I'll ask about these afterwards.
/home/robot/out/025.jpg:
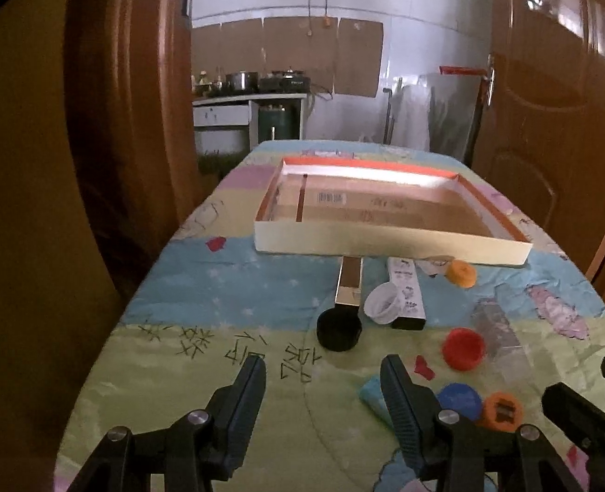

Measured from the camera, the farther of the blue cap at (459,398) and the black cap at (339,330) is the black cap.
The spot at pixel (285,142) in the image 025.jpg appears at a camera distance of 28.3 inches.
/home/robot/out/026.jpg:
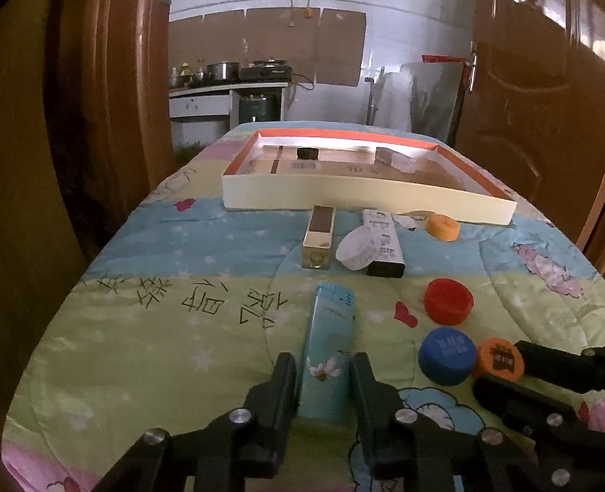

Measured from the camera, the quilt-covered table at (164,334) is 5.3 inches away.
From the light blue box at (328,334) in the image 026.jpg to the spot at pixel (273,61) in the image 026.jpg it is 73.9 inches.
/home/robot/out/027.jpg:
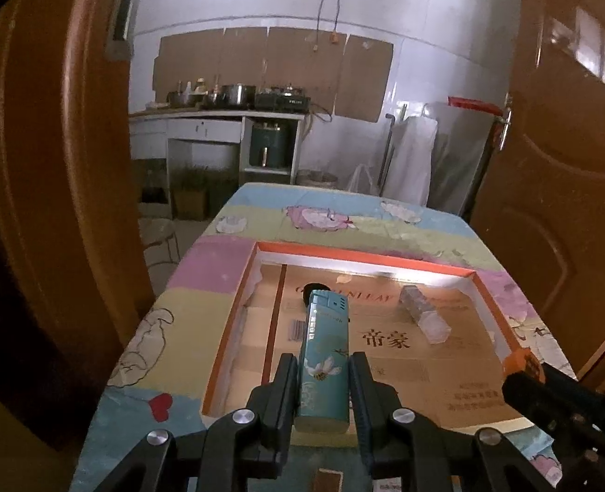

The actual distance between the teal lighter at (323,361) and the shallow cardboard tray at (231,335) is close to 5.7 inches.
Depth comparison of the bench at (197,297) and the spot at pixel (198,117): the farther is the spot at pixel (198,117).
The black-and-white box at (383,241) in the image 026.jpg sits 7.9 inches from the camera.
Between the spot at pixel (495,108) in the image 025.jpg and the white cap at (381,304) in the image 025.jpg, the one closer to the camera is the white cap at (381,304) in the image 025.jpg.
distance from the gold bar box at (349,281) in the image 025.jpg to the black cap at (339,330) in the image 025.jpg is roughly 1.8 inches
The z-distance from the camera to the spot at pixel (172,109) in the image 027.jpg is 60.0 inches.
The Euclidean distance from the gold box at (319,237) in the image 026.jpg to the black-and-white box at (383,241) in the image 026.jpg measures 1.9 inches.
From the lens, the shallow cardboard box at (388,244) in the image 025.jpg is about 10.2 inches away.
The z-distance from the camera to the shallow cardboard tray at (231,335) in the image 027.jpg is 9.3 inches.
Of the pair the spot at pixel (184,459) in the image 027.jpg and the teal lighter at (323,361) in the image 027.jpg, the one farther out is the teal lighter at (323,361) in the image 027.jpg.
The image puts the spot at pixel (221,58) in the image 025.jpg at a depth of 73.3 inches.
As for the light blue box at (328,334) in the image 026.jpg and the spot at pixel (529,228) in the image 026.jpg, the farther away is the spot at pixel (529,228) in the image 026.jpg.
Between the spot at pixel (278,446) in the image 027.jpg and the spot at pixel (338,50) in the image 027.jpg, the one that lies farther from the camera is the spot at pixel (338,50) in the image 027.jpg.
